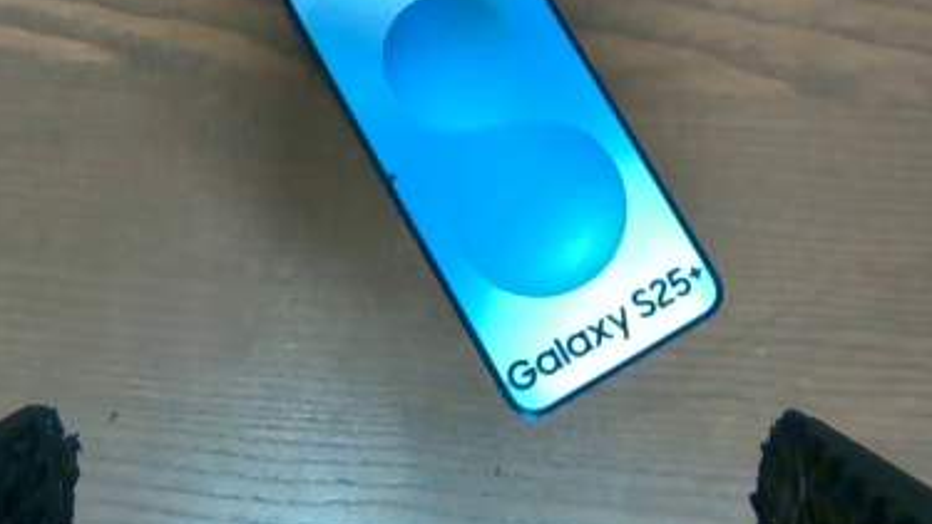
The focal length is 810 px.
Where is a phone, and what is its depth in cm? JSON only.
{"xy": [580, 279], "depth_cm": 24.8}
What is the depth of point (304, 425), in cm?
24.8
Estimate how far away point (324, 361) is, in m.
0.251
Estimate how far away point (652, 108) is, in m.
0.266
